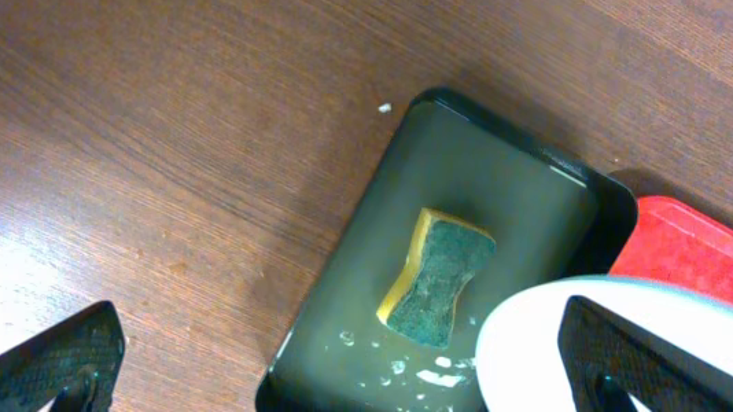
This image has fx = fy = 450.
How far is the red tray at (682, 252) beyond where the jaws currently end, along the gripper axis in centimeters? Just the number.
22.7

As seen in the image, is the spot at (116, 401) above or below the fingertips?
Below

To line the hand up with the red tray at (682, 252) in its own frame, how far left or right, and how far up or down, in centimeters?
28.1 right, 15.3 down

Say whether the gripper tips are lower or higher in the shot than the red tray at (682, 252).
Lower

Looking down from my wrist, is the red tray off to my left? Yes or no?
No

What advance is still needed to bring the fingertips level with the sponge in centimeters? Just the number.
19.2

